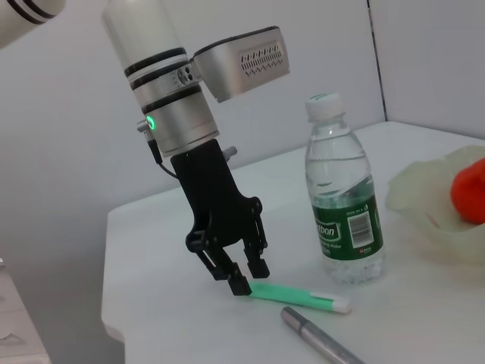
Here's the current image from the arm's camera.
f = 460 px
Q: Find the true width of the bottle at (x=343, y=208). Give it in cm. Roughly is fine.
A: 6 cm
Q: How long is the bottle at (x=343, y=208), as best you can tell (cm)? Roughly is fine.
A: 18 cm
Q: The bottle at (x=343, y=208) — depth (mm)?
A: 408 mm
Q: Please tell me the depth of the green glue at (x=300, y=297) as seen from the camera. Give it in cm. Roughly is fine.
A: 43 cm
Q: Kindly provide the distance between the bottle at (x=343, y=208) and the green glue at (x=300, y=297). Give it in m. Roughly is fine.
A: 0.09 m
